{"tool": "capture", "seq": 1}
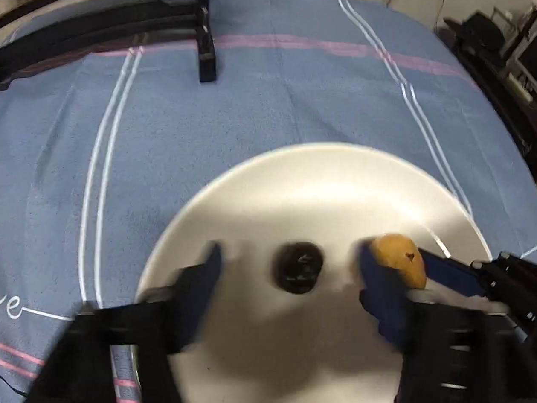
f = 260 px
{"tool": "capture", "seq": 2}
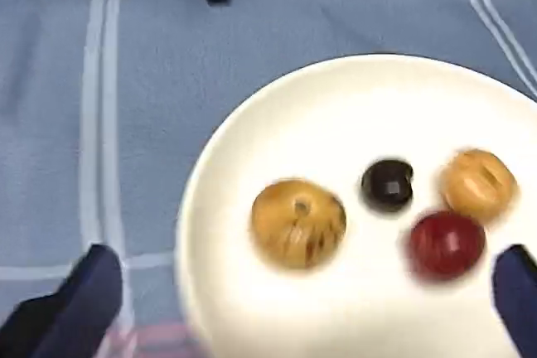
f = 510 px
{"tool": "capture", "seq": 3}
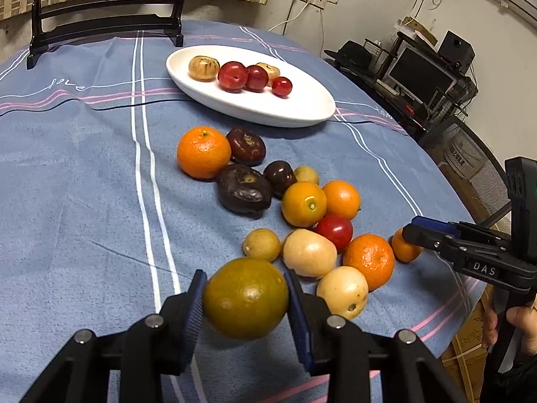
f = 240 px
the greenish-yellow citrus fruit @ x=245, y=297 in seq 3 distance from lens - 91mm
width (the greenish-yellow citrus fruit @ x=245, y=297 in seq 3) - 36mm
